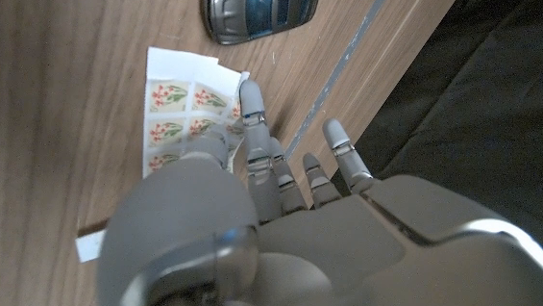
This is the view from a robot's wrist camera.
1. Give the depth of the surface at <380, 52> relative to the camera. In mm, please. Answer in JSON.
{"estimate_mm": 221}
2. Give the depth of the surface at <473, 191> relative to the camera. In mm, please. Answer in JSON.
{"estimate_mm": 389}
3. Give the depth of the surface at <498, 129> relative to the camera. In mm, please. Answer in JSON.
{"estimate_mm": 377}
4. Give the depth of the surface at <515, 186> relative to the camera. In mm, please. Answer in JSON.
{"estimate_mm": 360}
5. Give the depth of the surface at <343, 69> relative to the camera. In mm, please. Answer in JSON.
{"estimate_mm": 192}
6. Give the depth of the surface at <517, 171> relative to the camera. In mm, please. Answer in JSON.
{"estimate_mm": 360}
